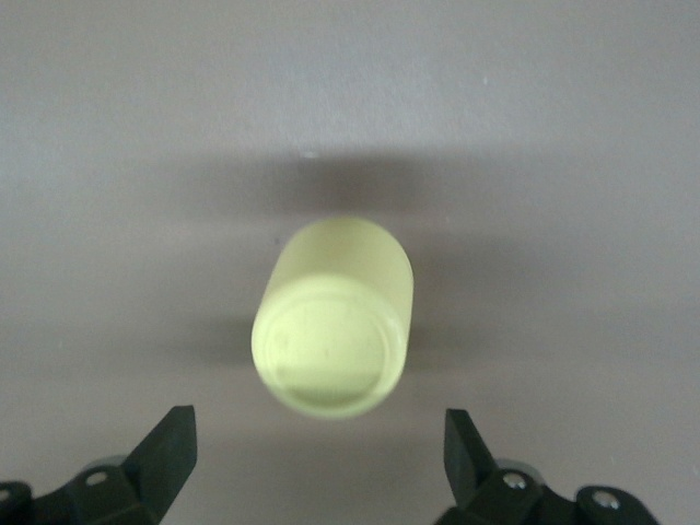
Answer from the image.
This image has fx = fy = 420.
Question: Compute the depth of the spot at pixel (393, 412) in camera coordinates. Reply in plain English.
Answer: It's 25.0 cm away.

Question: Not the pixel distance, the real one: how far is the spot at pixel (540, 127) from the spot at pixel (286, 254)? Reply in plain English.
Answer: Just about 14.0 cm.

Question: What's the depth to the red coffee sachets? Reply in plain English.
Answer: I can't see the red coffee sachets here.

Question: Give a pixel on the yellow cup, and its distance along the optical axis in cm.
Answer: (334, 317), 14.7 cm

